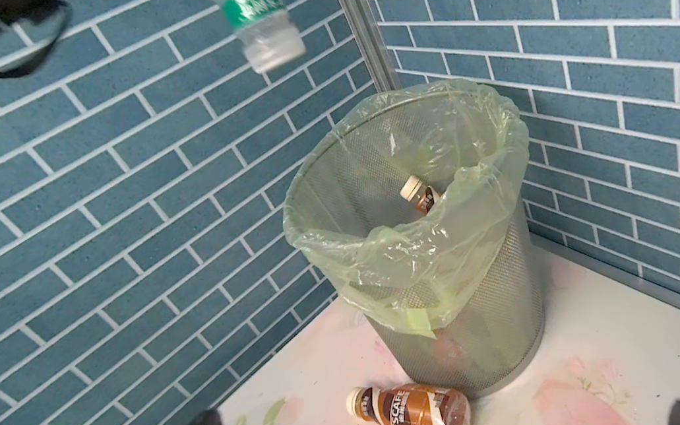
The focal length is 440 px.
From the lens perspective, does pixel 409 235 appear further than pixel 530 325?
No

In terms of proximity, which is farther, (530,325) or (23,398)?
(23,398)

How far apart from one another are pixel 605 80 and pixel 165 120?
0.566 m

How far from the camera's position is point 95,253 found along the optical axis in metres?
0.676

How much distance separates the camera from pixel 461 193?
361 mm

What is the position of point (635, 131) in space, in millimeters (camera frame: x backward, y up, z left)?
(-432, 83, -328)

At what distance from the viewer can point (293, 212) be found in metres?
0.492

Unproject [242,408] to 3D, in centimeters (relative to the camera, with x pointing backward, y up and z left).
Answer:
(-73.8, -26.9, 13.1)

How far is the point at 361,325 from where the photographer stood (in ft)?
2.416

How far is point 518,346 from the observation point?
0.520 meters

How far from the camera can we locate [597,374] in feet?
1.609

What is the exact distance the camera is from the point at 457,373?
523mm

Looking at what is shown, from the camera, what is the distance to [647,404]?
0.441 metres

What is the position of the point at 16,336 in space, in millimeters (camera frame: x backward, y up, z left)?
(-664, -136, 378)

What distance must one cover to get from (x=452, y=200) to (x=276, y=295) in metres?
0.524

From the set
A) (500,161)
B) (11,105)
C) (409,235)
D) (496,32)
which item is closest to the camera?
(409,235)

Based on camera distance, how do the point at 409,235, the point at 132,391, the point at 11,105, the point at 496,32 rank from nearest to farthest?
the point at 409,235 → the point at 496,32 → the point at 11,105 → the point at 132,391

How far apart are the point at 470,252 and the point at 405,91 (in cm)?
25.9

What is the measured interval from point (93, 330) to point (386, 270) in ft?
1.656

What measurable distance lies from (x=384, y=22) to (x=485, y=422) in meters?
0.565

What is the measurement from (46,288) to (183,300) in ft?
0.526

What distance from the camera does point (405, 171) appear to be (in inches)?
24.16

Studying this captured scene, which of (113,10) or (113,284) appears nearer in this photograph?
(113,10)
